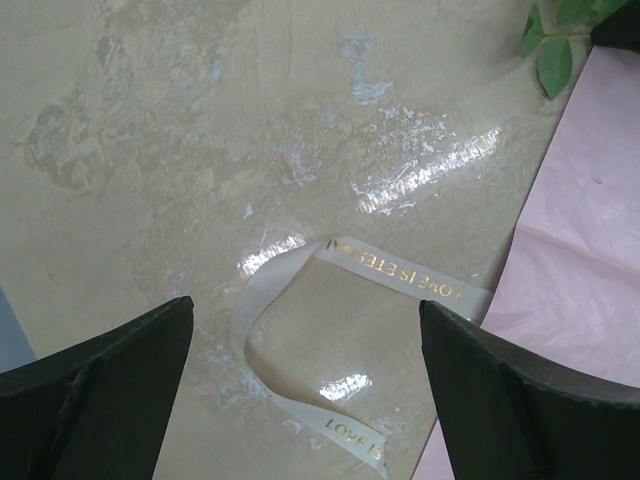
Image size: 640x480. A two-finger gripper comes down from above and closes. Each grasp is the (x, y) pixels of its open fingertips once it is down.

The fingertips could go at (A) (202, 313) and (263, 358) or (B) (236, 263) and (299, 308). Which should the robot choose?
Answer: B

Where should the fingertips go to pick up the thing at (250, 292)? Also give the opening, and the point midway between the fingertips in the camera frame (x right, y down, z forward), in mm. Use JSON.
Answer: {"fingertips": [[249, 260], [292, 300]], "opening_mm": 46, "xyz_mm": [-44, 29, 305]}

